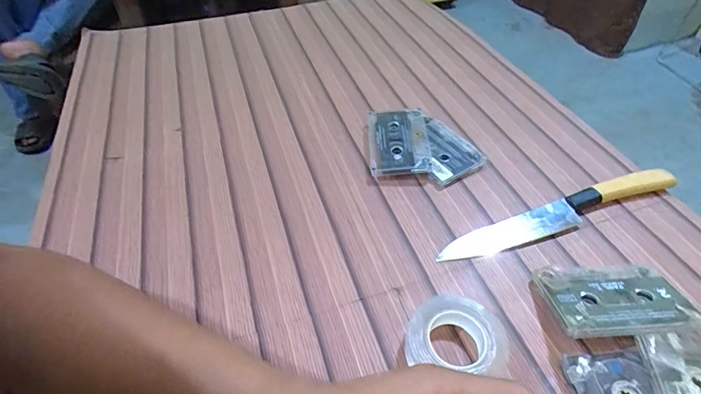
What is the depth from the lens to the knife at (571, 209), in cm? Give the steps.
Edges: (436, 262), (671, 173)
Real size across the view ≈ 23.6 cm
Size in the image = √((671 − 436)² + (262 − 173)²) = 251 px
Focal length ≈ 400 px
Depth = focal length × real size / size in the image = 400 × 23.6 / 251 = 37.6 cm
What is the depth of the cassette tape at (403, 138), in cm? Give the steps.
Edges: (400, 109), (400, 175)
Real size across the view ≈ 7.3 cm
Size in the image = 175 − 109 = 66 px
Depth = focal length × real size / size in the image = 400 × 7.3 / 66 = 44.2 cm
